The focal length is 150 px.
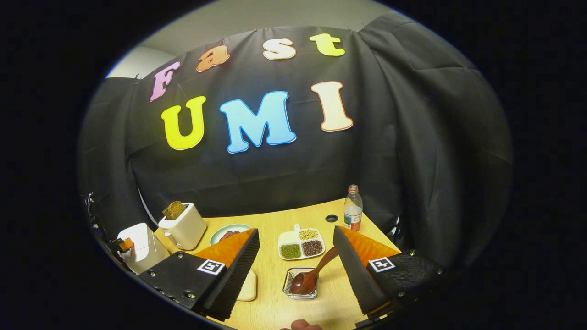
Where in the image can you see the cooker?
(140, 247)

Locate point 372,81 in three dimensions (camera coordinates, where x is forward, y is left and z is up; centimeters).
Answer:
(57.5, -42.2, 53.1)

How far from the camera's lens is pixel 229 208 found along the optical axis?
0.702 metres

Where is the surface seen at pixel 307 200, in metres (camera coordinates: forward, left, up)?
(0.724, -0.064, -0.185)

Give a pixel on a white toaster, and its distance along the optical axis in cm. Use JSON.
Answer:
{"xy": [183, 226], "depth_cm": 40.1}

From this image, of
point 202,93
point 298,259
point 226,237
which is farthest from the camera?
point 202,93

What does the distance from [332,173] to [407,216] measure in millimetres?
524

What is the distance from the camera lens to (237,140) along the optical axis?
64.0cm

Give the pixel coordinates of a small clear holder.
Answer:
(293,294)

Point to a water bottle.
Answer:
(352, 214)

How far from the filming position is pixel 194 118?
0.580 metres

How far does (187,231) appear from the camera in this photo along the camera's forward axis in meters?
0.416

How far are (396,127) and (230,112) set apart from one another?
82.9 cm

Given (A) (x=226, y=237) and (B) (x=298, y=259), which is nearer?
(B) (x=298, y=259)

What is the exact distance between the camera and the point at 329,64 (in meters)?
0.591

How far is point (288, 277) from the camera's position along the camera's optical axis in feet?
0.963

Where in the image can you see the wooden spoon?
(305,281)

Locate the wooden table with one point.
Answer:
[270, 311]

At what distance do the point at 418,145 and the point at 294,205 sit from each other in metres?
0.699

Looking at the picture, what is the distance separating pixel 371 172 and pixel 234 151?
0.687m

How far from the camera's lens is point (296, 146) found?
2.193 feet

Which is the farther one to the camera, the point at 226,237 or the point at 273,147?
the point at 273,147

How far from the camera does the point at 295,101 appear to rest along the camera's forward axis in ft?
2.055
